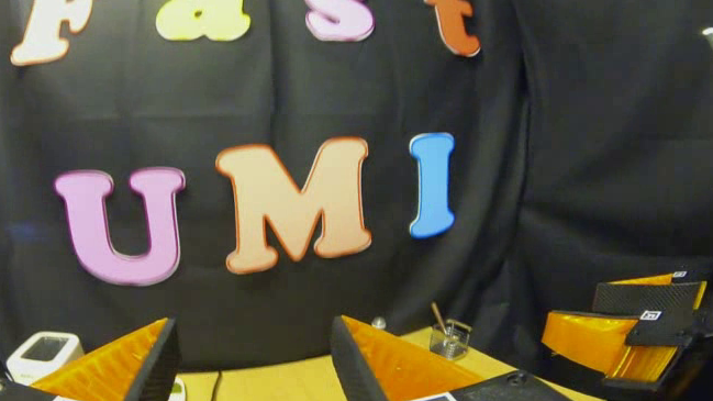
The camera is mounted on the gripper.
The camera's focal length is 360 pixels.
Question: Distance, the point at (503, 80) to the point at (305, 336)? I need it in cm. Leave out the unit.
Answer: 104.9

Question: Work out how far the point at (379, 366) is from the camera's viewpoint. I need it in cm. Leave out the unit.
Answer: 11.0

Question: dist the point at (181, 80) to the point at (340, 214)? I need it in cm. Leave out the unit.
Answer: 50.8

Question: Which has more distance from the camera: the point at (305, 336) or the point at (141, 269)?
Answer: point at (305, 336)

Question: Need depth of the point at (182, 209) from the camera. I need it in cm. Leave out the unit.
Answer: 67.3

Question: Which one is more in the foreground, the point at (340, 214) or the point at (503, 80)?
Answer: point at (340, 214)

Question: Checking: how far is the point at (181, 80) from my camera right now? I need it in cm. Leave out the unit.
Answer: 67.0

